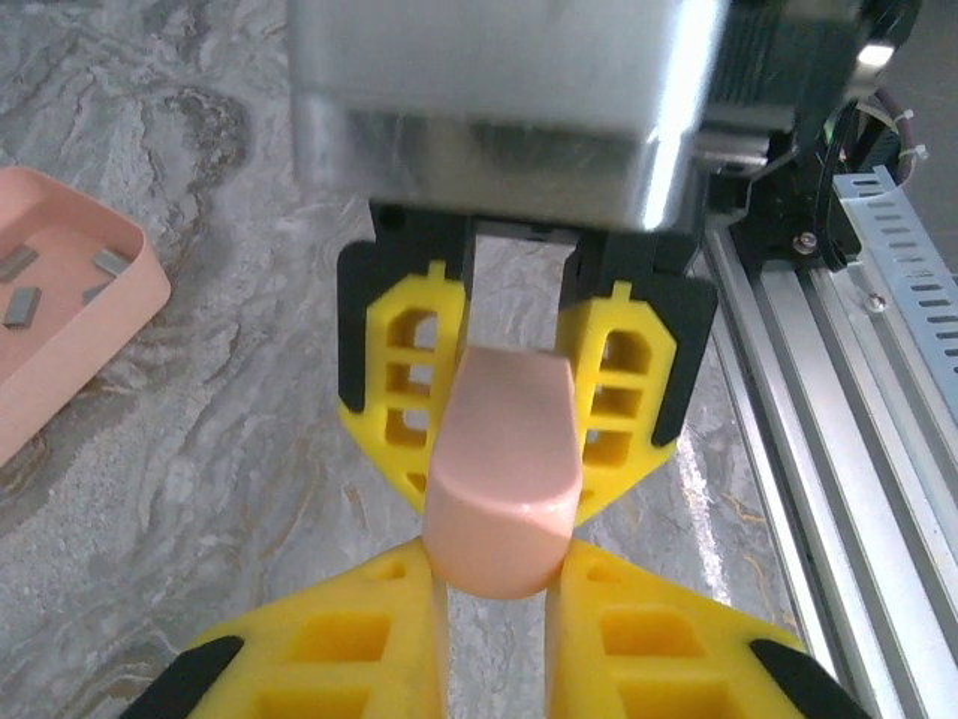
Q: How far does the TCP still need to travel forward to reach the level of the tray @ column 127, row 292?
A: The tray @ column 127, row 292 is 23.0 cm ahead.
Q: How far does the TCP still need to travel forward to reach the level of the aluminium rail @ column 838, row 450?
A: The aluminium rail @ column 838, row 450 is 17.9 cm ahead.
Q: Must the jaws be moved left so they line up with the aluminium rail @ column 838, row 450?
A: no
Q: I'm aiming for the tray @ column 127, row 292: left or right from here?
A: Pretty sure it's left.
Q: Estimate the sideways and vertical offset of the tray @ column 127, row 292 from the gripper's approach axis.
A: It's 19.8 cm left and 3.1 cm down.
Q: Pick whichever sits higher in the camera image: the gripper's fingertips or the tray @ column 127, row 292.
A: In the camera image, the tray @ column 127, row 292 appears higher than the gripper's fingertips.
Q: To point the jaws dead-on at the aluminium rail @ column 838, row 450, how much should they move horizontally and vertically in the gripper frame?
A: Move 17.5 cm right and 9.6 cm down.
